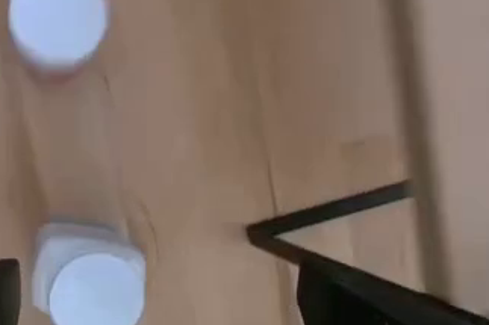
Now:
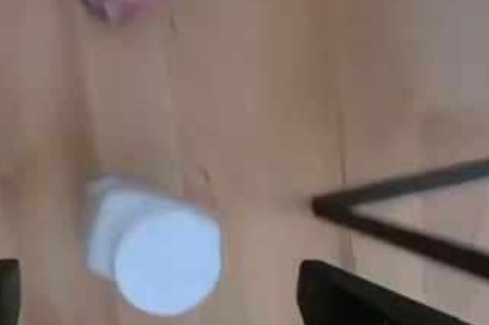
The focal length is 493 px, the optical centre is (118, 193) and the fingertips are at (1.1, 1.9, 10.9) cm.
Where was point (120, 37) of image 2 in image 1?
[59, 94]
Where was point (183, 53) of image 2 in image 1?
[117, 105]
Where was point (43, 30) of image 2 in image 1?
out of view
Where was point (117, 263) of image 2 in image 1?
[53, 301]
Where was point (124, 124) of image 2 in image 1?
[69, 171]
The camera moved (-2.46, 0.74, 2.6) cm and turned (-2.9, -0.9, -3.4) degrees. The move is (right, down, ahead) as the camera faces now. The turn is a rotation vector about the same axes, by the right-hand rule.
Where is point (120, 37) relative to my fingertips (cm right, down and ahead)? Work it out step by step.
Same point in image 1: (59, 94)
Lens distortion: small
Corrected for the turn = (59, 94) rotated by (2.9, 0.9, 3.4) degrees = (73, 65)
Disparity in x = 73 - 120 = -47 px
Pixels from centre = 73 - 118 = -45 px
Depth = (focal length · move right - pixels from centre · move ahead) / disparity = (493 · (-2.46) - (-45) · 2.6) / (-47) = (-1212.78 - (-117)) / (-47) = -1095.78 / (-47) = 23.3 cm
Right of the camera = (x - centre x) · depth / focal length = (120 - 118) · 23.3 / 493 = 0.1 cm
Down from the camera = (y - centre y) · depth / focal length = (37 - 193) · 23.3 / 493 = -7.4 cm
From the fingertips = (right, down, depth) - fingertips = (0.1, -7.4, 23.3) - (1.1, 1.9, 10.9) = (-1.0, -9.3, 12.4) cm
Between the fingers? no
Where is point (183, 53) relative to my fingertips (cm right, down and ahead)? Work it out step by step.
Same point in image 1: (117, 105)
Lens distortion: small
Corrected for the turn = (117, 105) rotated by (2.9, 0.9, 3.4) degrees = (131, 79)
Disparity in x = 131 - 183 = -52 px
Pixels from centre = 131 - 118 = 13 px
Depth = (focal length · move right - pixels from centre · move ahead) / disparity = (493 · (-2.46) - 13 · 2.6) / (-52) = (-1212.78 - 33.8) / (-52) = -1246.58 / (-52) = 24.0 cm
Right of the camera = (x - centre x) · depth / focal length = (183 - 118) · 24.0 / 493 = 3.2 cm
Down from the camera = (y - centre y) · depth / focal length = (53 - 193) · 24.0 / 493 = -6.8 cm
From the fingertips = (right, down, depth) - fingertips = (3.2, -6.8, 24.0) - (1.1, 1.9, 10.9) = (2.1, -8.7, 13.1) cm
Between the fingers? no
